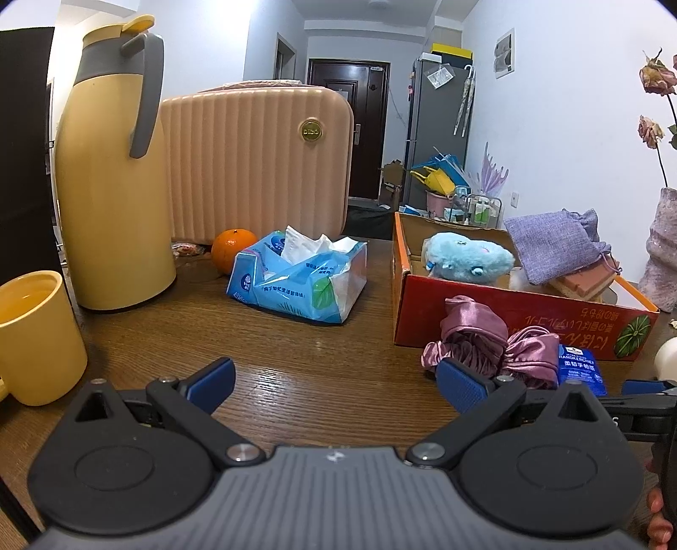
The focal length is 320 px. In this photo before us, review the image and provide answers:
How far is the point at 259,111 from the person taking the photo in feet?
1.142

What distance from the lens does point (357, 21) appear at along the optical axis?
3227mm

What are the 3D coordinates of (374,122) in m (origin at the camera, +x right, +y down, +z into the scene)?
(0.529, -2.273, 4.060)

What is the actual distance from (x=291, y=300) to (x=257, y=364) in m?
0.074

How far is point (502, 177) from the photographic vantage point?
1.797 metres

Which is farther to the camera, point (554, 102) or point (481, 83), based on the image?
point (481, 83)

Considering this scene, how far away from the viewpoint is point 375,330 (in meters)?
0.297

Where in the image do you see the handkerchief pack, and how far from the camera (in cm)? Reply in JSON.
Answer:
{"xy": [579, 368], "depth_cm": 20.5}

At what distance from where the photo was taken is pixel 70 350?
177mm

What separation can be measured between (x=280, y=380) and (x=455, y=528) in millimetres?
201

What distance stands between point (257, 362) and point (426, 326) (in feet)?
0.472

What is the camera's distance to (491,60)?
1.812m

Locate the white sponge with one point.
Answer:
(665, 358)

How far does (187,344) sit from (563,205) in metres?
1.467

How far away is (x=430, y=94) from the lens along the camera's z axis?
2.406 meters

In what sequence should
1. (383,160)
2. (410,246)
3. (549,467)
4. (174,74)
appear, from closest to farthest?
(549,467)
(410,246)
(174,74)
(383,160)

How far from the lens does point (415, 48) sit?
344.2cm

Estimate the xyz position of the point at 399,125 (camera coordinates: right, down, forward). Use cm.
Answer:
(87.5, -222.2, 403.2)

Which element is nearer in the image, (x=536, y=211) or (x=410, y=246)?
(x=410, y=246)
